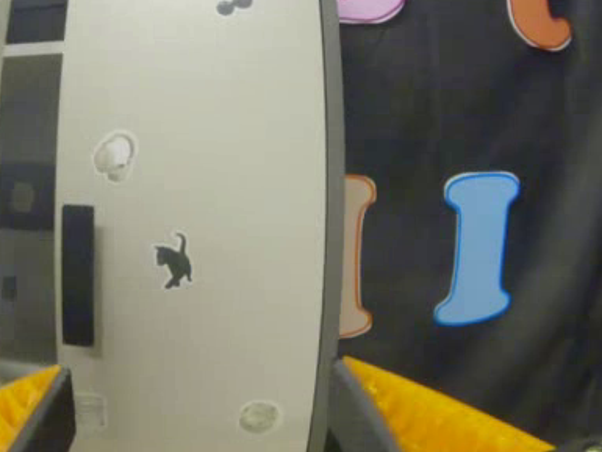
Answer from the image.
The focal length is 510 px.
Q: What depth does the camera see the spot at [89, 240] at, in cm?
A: 38.2 cm, roughly.
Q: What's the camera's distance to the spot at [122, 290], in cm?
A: Roughly 40.8 cm from the viewpoint.
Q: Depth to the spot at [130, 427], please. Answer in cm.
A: Depth: 41.7 cm.
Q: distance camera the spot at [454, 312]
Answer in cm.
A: The camera is 89.4 cm from the spot at [454, 312].
